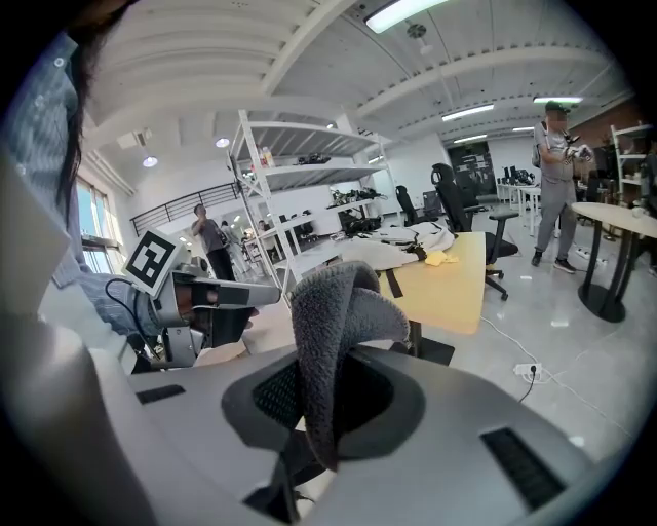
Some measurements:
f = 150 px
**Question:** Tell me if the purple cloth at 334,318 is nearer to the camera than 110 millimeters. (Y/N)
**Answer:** Y.

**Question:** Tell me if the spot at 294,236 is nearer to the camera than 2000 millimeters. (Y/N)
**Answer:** N.

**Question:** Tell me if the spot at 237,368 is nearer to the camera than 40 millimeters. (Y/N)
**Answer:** N.

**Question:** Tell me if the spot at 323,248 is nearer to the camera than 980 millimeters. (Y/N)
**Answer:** N.

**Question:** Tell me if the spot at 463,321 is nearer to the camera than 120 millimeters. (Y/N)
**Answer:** N.

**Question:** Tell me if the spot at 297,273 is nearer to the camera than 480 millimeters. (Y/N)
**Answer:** N.

